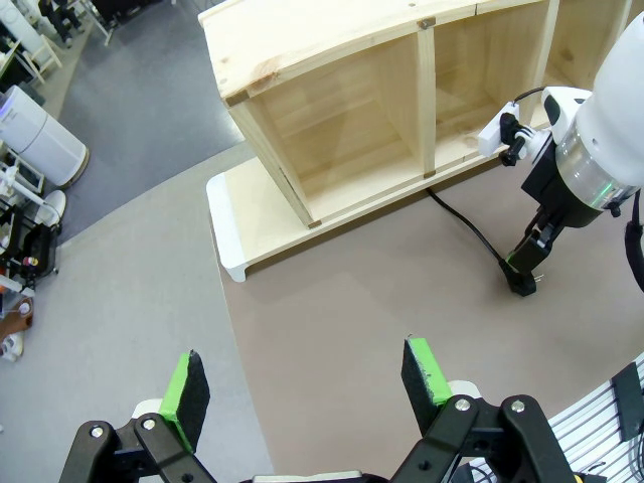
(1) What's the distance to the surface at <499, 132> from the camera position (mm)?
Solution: 329 mm
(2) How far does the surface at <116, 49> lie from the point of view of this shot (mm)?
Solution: 3035 mm
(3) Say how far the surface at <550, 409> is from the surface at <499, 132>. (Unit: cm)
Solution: 38.7 cm
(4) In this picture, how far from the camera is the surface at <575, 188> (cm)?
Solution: 26.7 cm
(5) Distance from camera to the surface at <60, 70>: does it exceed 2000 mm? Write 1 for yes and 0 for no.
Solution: 1
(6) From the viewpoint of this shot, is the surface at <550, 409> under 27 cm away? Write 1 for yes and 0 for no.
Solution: 0
